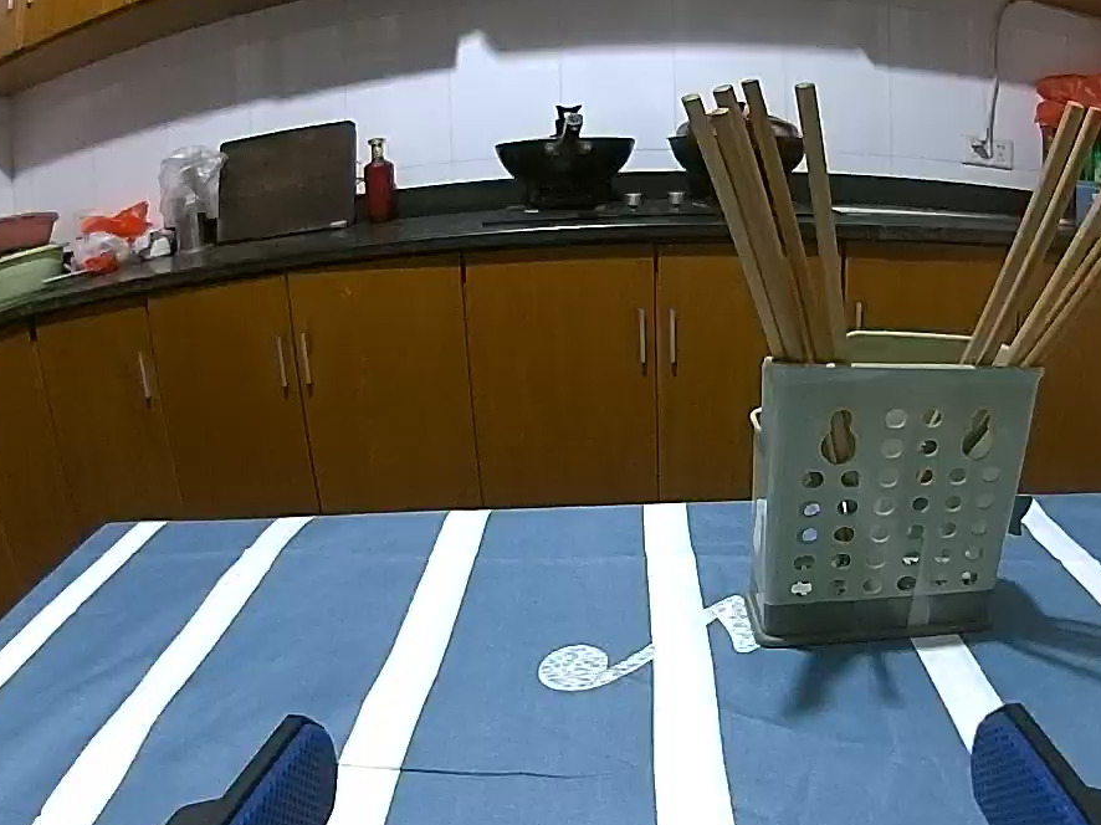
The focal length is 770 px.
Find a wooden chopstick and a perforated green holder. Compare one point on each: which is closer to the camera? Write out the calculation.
Wooden chopstick: pixel (695, 108), depth ≈ 24.5 cm
Perforated green holder: pixel (881, 539), depth ≈ 36.3 cm
Comparison: 24.5 < 36.3
Closer: wooden chopstick
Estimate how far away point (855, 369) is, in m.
0.32
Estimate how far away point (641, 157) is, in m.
1.91
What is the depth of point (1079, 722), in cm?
30.6
